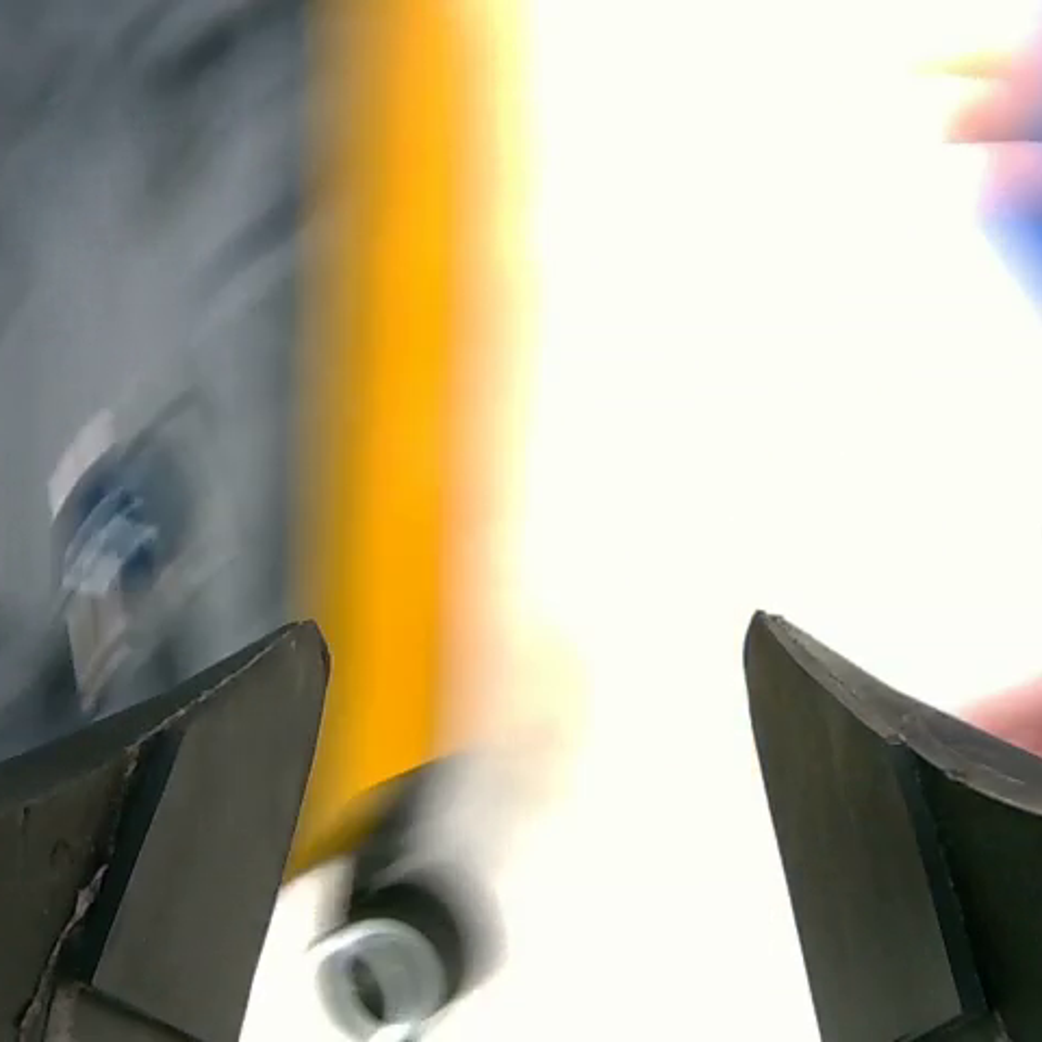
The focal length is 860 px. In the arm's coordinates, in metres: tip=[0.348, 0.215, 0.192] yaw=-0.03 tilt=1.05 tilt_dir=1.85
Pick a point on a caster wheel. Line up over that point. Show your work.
Caster wheel: at (394, 964)
Going straight down, the gripper lands at: (780, 622)
Error right in the image ≈ -0.133 m
Error up in the image ≈ -0.123 m
Image right, in the arm's axes = (cos(yaw), sin(yaw)) = (cos(-0.03), sin(-0.03)) = (1.000, -0.030)
Image up, in the arm's axes = (-sin(yaw), cos(yaw)) = (0.030, 1.000)
Move = error right · image right + error up · image up = -0.133 · (1.000, -0.030) + (-0.123) · (0.030, 1.000) = (-0.137, -0.119) m
Goal = tip + move = (0.348, 0.215) + (-0.137, -0.119) = (0.211, 0.096) m
Length of the move = √((-0.137)² + (-0.119)²) = 0.181 m
Lined up already (within 0.02 m)? 0.181 ≥ 0.02, so no
